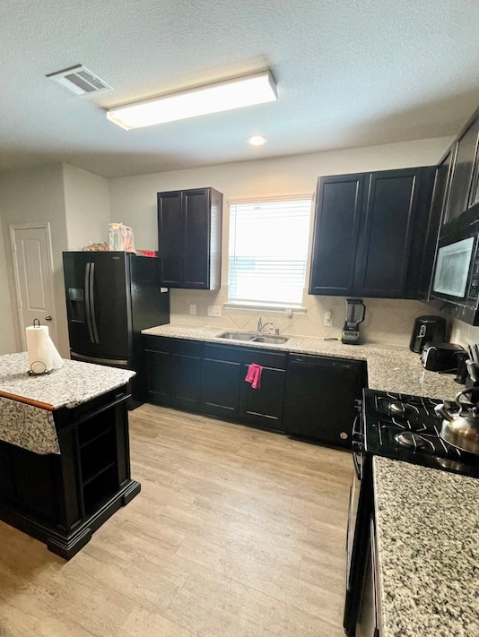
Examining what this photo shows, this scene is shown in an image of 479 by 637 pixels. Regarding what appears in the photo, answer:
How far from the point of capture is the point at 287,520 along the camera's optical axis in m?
1.93

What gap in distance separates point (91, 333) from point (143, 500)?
6.60 feet

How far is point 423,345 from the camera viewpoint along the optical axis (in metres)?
2.77

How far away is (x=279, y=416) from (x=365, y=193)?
2.16 m

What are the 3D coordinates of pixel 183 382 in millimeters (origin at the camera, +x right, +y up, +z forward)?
(-642, -733, 3364)

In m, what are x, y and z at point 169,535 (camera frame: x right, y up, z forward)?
(-0.43, -1.34, 1.76)

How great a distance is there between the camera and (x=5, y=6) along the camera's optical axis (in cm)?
150

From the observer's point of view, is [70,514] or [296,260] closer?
[70,514]

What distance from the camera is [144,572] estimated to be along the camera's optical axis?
151 centimetres

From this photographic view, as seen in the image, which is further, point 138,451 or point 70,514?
point 138,451

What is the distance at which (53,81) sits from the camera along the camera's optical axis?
2.07m

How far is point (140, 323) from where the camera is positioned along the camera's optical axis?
3.45m

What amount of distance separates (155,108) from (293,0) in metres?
1.21

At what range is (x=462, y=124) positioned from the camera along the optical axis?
2629 mm

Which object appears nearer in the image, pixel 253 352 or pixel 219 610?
pixel 219 610

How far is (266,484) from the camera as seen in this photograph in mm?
2282

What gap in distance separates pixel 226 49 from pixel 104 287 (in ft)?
7.62

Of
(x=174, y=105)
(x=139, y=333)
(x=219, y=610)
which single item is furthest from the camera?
(x=139, y=333)

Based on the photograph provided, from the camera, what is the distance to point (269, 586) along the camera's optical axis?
1.49 metres

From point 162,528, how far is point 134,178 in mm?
3970

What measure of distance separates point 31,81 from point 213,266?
2.07 m

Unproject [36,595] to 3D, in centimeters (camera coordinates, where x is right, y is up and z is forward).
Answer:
(-101, -138, 135)

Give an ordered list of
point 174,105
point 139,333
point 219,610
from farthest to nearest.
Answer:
point 139,333, point 174,105, point 219,610
